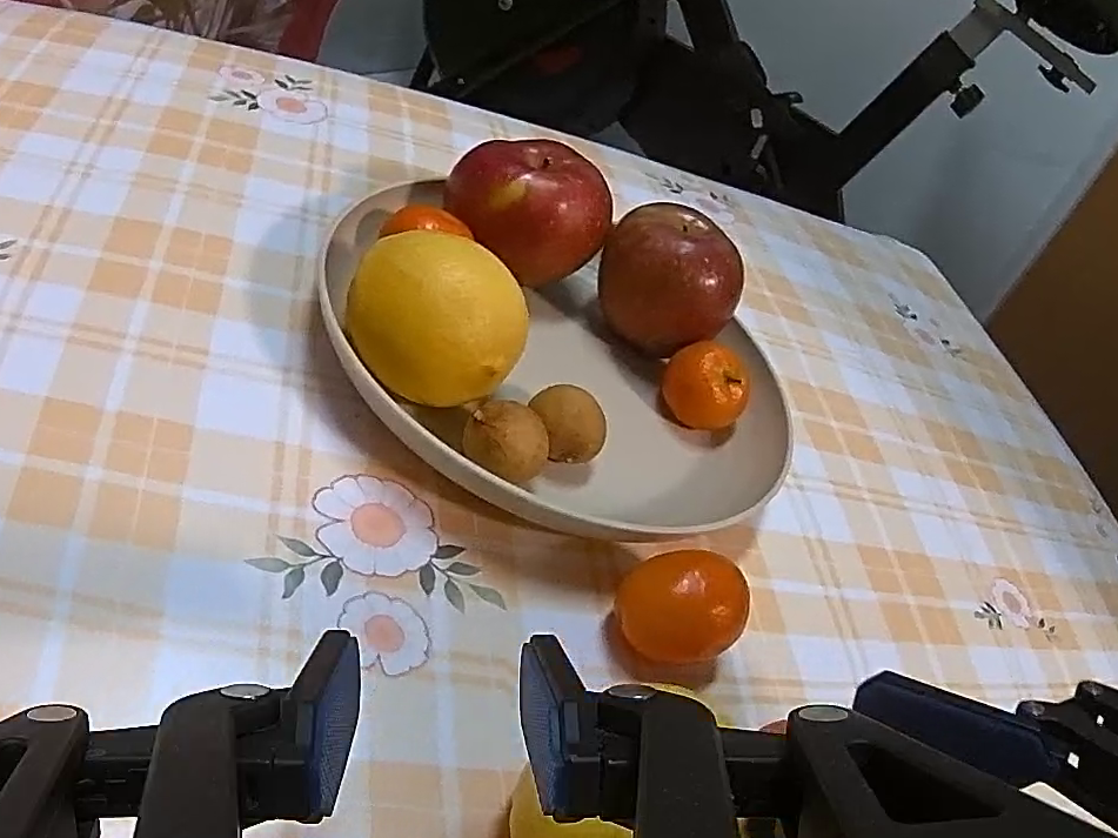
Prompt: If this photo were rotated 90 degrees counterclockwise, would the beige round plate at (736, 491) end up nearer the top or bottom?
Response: Top.

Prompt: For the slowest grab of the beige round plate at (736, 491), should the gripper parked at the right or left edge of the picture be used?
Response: Left.

